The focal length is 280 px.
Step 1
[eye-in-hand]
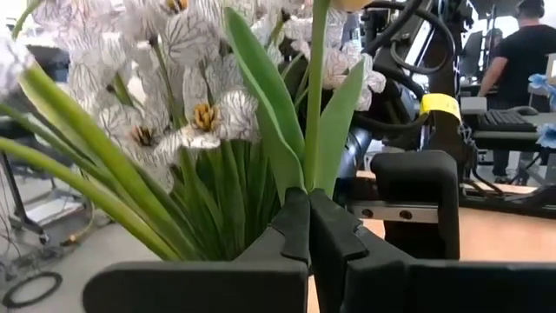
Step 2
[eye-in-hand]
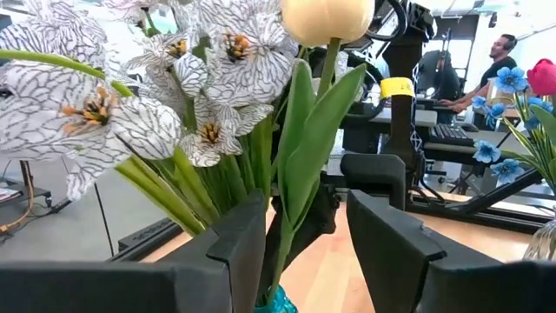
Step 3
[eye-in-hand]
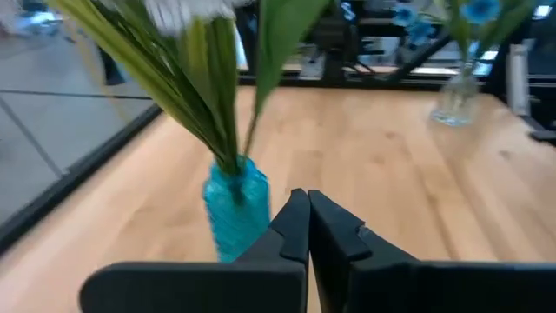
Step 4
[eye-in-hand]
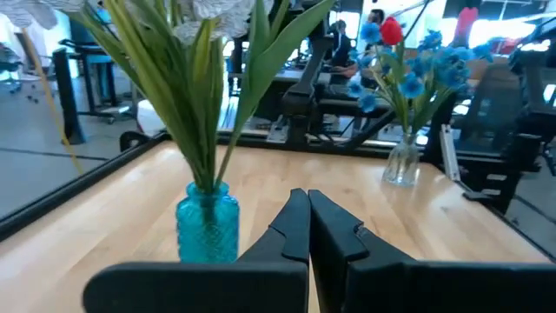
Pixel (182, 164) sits 2.0 ft from the camera.
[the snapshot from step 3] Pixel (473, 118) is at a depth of 1.8 ft.
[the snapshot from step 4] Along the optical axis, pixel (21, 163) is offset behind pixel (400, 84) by 6.3 ft.
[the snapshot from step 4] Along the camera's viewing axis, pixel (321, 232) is 0.3 ft out.
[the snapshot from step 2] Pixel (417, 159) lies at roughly 2.0 ft from the camera.
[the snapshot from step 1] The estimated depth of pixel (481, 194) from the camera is 2.0 ft.
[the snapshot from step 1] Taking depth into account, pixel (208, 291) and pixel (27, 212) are 9.6 ft apart.
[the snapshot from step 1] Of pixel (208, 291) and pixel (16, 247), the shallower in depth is pixel (208, 291).
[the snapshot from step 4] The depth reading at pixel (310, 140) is 2.6 ft.
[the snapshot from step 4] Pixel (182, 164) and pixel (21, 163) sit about 8.9 ft from each other.
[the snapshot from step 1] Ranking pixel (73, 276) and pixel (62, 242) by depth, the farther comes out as pixel (62, 242).
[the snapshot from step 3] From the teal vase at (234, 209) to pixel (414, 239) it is 0.7 ft.
